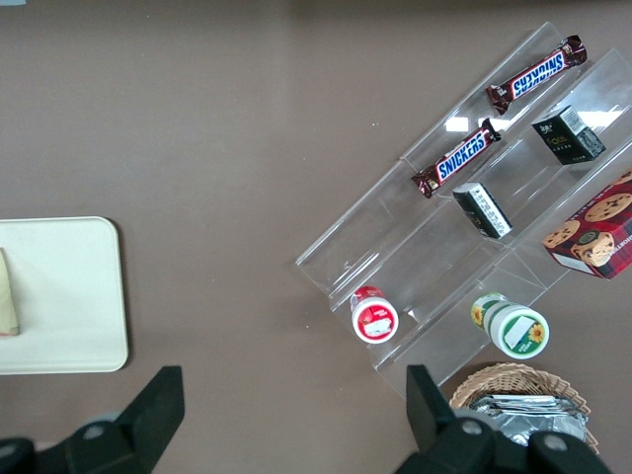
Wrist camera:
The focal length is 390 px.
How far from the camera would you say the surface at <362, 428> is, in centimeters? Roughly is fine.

65

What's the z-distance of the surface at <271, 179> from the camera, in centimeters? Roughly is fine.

61

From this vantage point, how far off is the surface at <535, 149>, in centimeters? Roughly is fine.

59

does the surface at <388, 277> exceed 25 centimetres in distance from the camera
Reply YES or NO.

YES

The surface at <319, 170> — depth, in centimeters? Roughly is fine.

61

